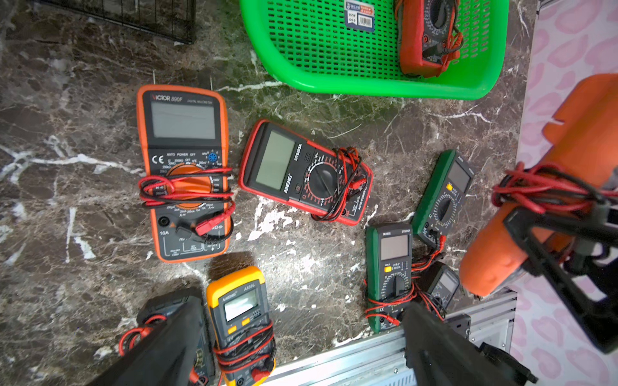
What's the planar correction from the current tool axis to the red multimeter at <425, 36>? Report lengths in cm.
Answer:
Shift 17.3 cm to the right and 13.4 cm up.
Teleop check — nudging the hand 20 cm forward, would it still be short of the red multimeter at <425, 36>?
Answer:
yes
